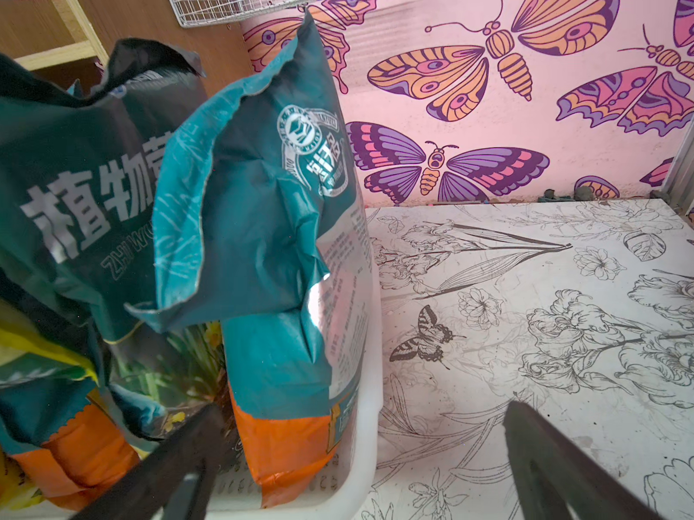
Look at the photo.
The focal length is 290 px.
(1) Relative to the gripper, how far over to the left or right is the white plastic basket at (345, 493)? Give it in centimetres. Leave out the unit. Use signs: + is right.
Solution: -1.2
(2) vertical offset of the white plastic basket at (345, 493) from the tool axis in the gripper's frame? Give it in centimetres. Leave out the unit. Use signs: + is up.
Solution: -9.8
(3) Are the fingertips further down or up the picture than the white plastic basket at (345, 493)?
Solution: up
